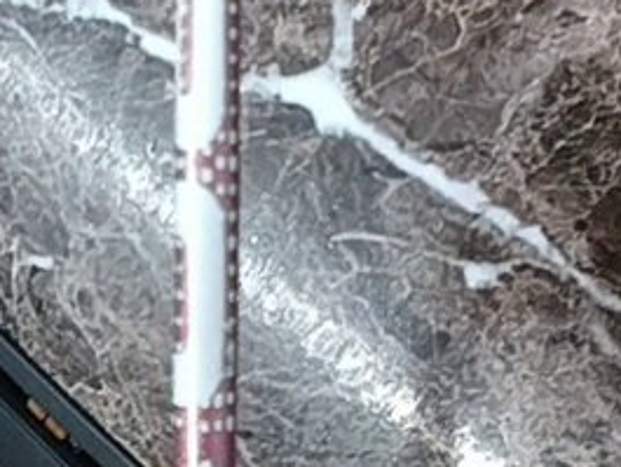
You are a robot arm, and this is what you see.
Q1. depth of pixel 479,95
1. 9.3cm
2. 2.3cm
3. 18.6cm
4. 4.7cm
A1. 3

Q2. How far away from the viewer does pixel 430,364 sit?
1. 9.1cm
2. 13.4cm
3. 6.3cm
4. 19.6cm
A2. 4

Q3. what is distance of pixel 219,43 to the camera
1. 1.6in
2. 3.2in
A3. 2

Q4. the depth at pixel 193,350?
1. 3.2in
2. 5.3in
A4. 1

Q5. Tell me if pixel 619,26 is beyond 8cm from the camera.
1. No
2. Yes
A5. 2

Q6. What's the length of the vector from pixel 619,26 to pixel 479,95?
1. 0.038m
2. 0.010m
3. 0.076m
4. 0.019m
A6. 1

